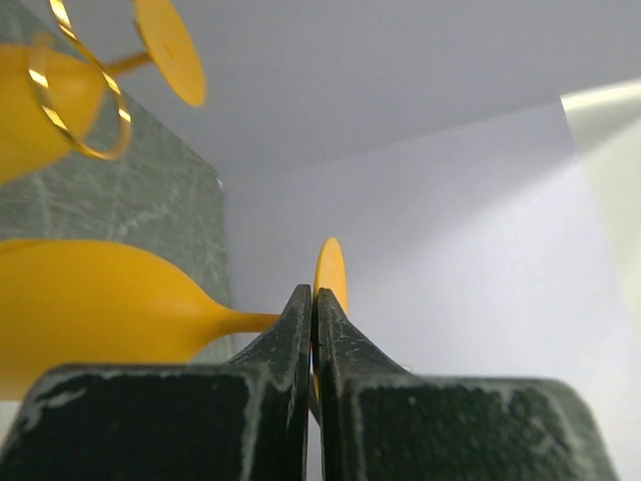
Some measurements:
Pixel <406, 174> — depth?
A: 41.6 cm
B: 63.7 cm
C: 27.2 cm
D: 97.5 cm
=> D
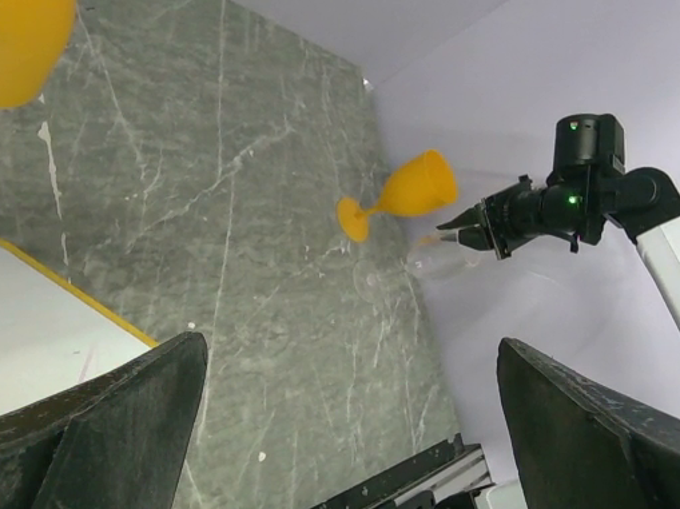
Pixel <350, 68> — depth?
A: 99.6 cm
B: 167.7 cm
C: 59.1 cm
D: 35.1 cm
=> A
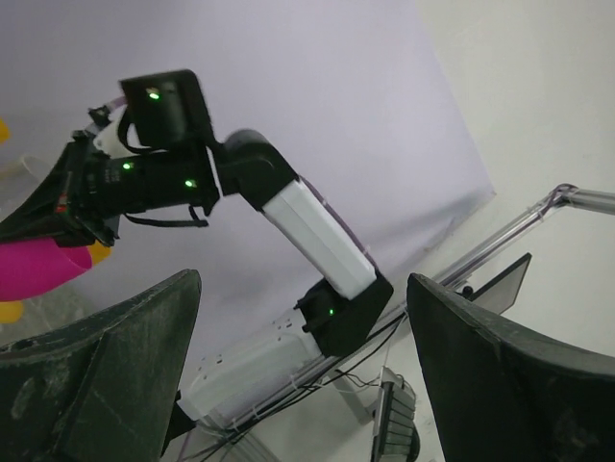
Pixel <269, 271> — depth?
A: 40.3 cm
B: 80.3 cm
C: 56.9 cm
=> B
